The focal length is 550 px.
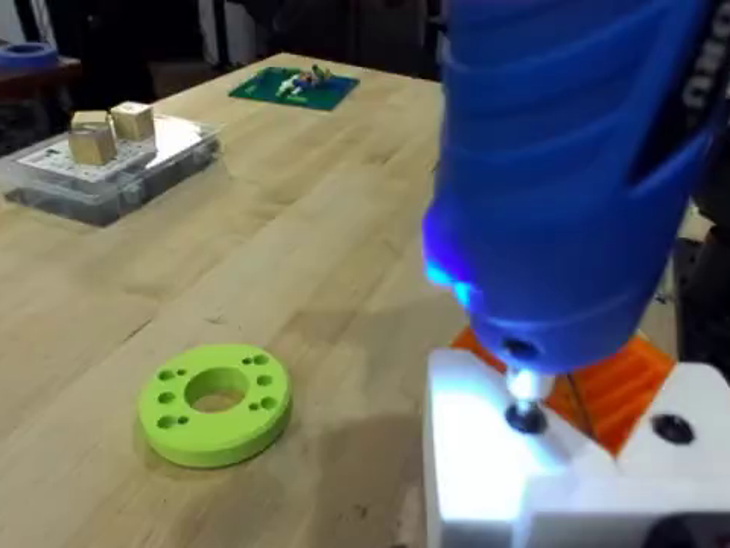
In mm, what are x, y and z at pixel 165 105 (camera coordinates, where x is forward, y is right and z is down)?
(807, -280, -237)

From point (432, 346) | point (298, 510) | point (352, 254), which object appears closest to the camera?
point (298, 510)

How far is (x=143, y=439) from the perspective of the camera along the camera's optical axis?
0.339 m

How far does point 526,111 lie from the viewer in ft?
0.302

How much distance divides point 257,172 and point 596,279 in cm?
57.2

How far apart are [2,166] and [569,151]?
60.9 centimetres

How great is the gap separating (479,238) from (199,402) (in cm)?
29.2

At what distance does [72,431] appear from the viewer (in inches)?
13.47

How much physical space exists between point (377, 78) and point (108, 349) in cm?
72.3

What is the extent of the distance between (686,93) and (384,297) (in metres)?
0.376

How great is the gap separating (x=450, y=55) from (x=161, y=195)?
0.535m

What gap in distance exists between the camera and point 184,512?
0.301 meters

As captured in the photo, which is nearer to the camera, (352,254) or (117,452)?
(117,452)

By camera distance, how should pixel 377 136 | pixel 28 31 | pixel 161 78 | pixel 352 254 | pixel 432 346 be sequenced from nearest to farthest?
pixel 432 346
pixel 352 254
pixel 377 136
pixel 28 31
pixel 161 78

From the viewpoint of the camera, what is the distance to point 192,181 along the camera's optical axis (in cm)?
61.4

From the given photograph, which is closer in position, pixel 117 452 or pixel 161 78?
pixel 117 452

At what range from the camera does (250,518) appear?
0.977 ft

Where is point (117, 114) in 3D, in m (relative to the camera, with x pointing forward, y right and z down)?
(0.600, -0.256, -0.166)

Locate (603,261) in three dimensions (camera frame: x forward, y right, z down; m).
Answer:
(0.102, 0.045, -0.002)

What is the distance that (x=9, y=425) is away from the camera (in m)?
0.344

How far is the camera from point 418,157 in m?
0.700

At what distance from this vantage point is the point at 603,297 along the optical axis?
0.353ft

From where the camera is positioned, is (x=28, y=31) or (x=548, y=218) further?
(x=28, y=31)
